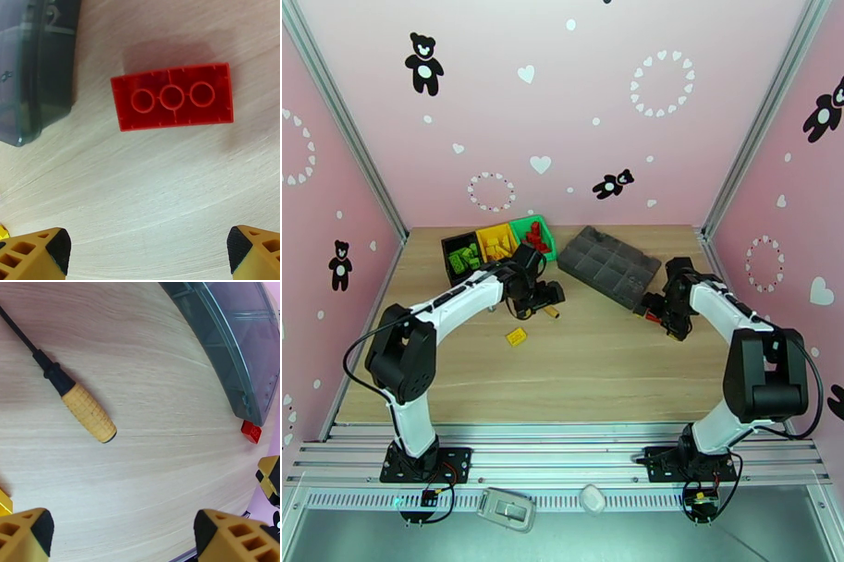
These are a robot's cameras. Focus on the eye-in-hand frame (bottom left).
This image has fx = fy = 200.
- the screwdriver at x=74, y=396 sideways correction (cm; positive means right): -4
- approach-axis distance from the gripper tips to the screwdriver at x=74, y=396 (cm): 8
